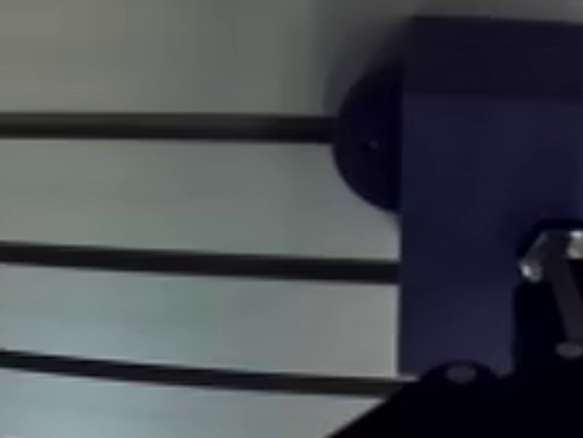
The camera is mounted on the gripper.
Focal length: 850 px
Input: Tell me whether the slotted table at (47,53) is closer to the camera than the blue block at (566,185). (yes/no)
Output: no
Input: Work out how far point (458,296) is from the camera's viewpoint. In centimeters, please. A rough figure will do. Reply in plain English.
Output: Point (458,296) sits 20 centimeters from the camera.
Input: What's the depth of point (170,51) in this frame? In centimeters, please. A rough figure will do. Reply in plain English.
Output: In this image, the depth of point (170,51) is roughly 25 centimeters.
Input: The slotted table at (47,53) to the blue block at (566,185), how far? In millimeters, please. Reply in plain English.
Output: The direct distance between the slotted table at (47,53) and the blue block at (566,185) works out to 167 millimeters.
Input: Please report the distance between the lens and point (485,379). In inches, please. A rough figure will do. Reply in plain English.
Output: Point (485,379) appears at a camera distance of 5 inches.
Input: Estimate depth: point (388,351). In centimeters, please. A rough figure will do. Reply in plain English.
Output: Point (388,351) is at a depth of 29 centimeters.
